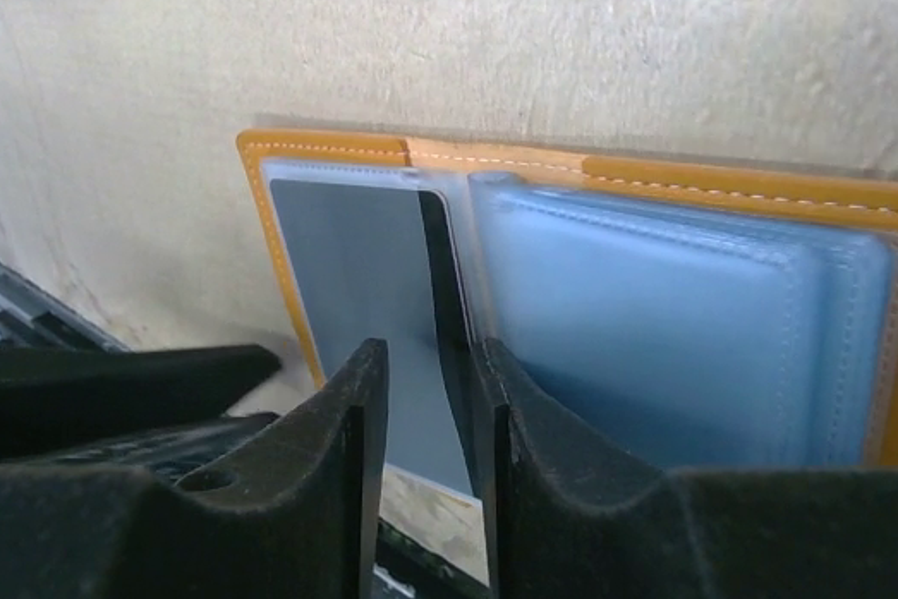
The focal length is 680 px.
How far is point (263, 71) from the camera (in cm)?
16.5
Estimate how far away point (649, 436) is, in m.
0.125
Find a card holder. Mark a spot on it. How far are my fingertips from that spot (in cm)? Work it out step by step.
Where the fingertips would meet: pixel (430, 353), depth ≈ 15.0 cm
Card holder: pixel (711, 337), depth ≈ 10.6 cm
Ahead = object depth - fingertip depth = 10.6 - 15.0 = -4.4 cm
Right of the fingertips ≈ 4.5 cm
Down from the fingertips ≈ -0.7 cm
Total distance = sqrt(ahead^2 + right^2 + down^2) = sqrt((-4.4)^2 + 4.5^2 + (-0.7)^2) = 6.3 cm
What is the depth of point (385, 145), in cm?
14.5
